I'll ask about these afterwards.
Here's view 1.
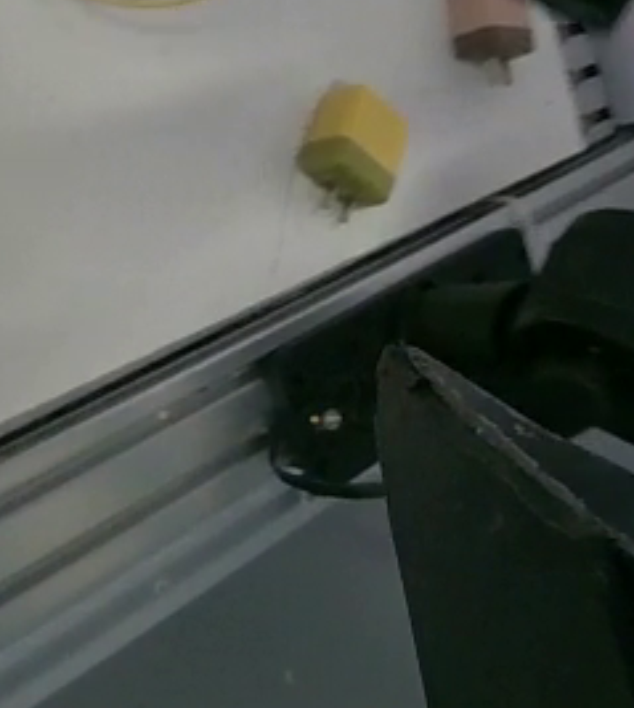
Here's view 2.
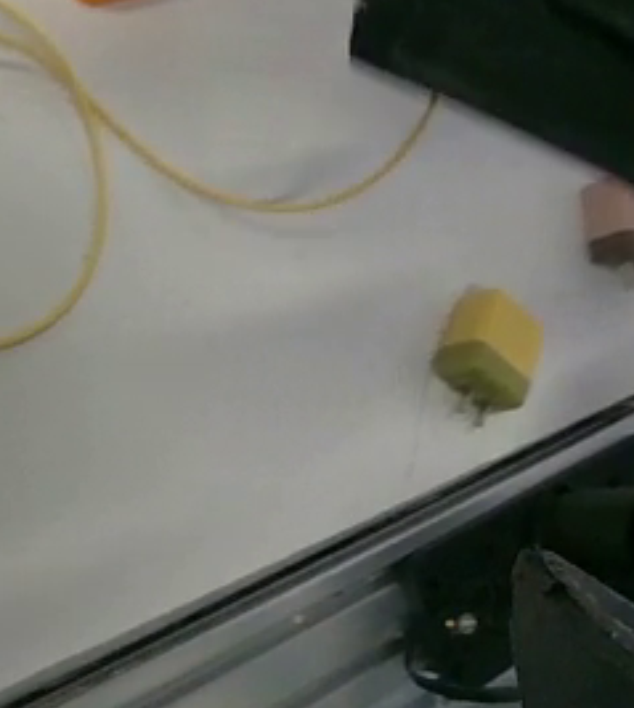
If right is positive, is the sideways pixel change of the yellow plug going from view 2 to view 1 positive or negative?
negative

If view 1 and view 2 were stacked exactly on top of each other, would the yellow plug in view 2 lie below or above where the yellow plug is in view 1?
below

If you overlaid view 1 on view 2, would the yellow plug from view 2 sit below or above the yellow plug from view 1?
below

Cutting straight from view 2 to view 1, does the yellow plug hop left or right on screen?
left

